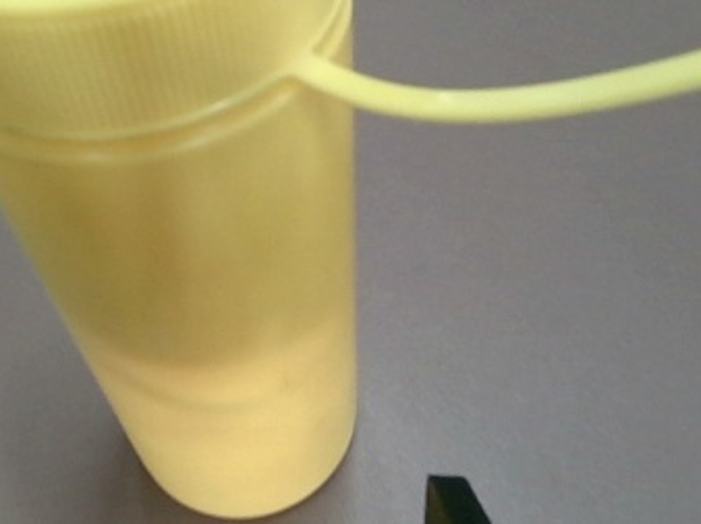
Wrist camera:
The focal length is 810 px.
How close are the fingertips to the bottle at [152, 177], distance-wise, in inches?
Roughly 3.4in
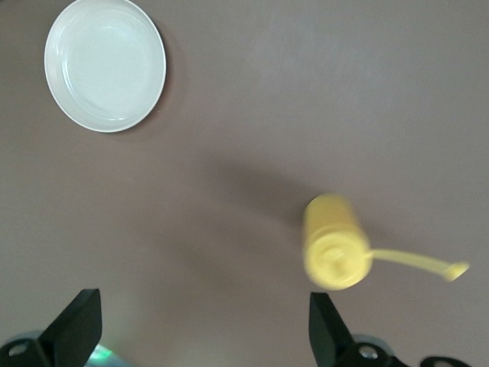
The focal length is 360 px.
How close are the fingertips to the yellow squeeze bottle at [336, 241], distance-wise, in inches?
Roughly 8.9in
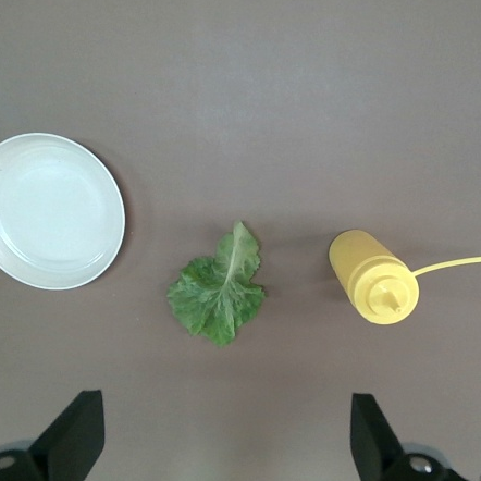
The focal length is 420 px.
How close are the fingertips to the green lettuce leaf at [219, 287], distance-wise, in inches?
Roughly 15.3in
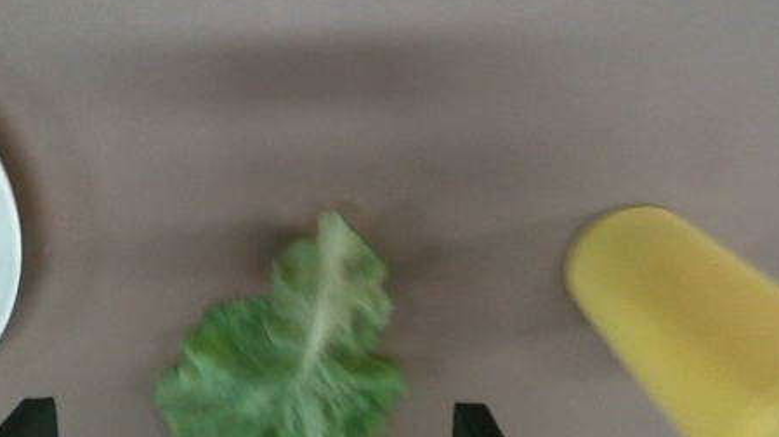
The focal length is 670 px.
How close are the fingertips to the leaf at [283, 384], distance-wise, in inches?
Roughly 7.0in
